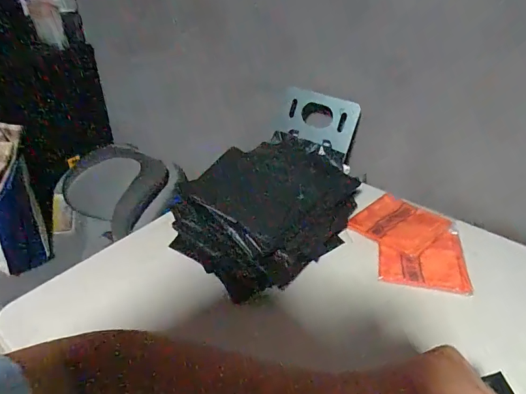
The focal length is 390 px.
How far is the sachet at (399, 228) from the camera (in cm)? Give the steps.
Edges: (348, 228), (451, 222)
True span ≈ 16.8 cm
Apparent span = √((451 − 348)² + (228 − 222)²) = 103 px
Depth = focal length × true span / apparent span = 390 × 16.8 / 103 = 63.6 cm
